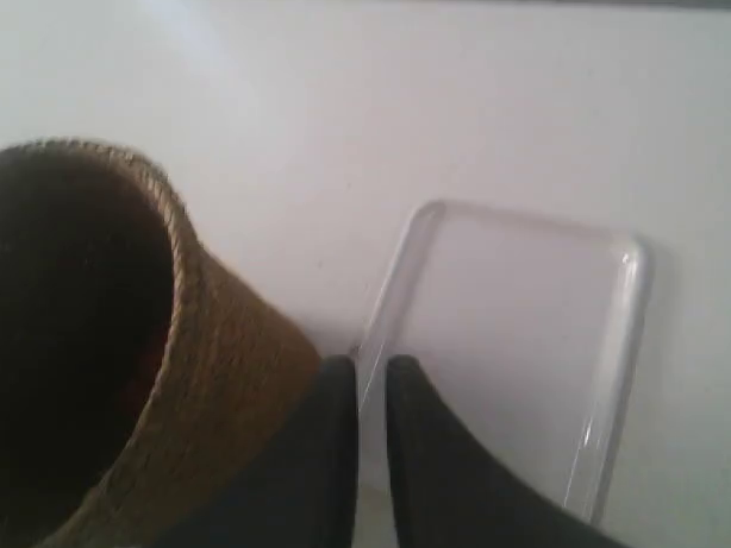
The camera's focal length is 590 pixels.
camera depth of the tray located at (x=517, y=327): 0.475 meters
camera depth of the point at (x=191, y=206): 0.609 meters
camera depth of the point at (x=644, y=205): 0.494 meters
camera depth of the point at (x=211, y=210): 0.601 meters
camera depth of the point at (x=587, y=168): 0.520 meters
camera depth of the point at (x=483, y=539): 0.064 meters
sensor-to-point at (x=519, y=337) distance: 0.471 meters
